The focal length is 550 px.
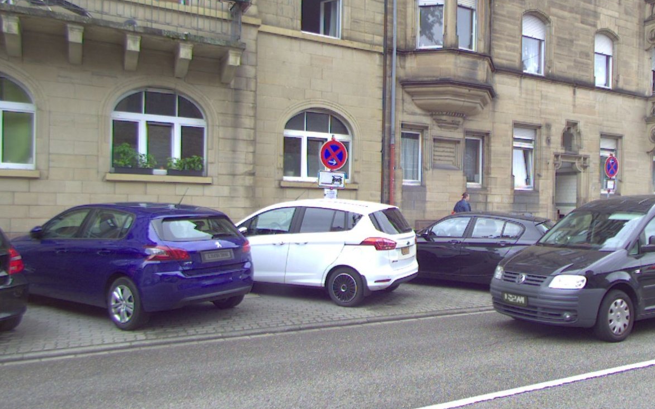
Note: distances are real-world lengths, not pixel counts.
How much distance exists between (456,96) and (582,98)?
6.31m

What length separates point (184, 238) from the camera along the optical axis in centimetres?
717

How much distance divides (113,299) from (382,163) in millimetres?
9516

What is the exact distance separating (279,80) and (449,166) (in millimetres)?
5683

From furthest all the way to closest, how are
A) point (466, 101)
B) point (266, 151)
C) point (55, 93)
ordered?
point (466, 101), point (266, 151), point (55, 93)

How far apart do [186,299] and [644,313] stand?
5.75 meters

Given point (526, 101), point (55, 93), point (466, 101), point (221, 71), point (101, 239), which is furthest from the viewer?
point (526, 101)

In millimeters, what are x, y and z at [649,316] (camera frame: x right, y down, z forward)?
(4638, 1566, 7402)

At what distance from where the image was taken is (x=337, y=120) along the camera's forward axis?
15.7m

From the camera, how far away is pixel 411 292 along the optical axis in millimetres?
9395

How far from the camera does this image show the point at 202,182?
1318 cm

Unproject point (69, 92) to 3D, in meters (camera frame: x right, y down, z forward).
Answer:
(-5.20, -2.20, 12.15)

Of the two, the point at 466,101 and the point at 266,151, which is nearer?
the point at 266,151

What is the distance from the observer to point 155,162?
1311cm

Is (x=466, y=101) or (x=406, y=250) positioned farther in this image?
(x=466, y=101)

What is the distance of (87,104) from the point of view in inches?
484

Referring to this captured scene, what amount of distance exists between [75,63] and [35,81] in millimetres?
800

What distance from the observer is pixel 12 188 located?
11.8 meters

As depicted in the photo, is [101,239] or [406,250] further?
[406,250]

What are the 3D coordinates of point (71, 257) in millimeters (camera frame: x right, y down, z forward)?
(-3229, 657, 7604)

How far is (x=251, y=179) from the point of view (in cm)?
1382

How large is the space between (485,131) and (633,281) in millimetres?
10864

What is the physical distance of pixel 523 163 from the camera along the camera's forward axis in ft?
60.5
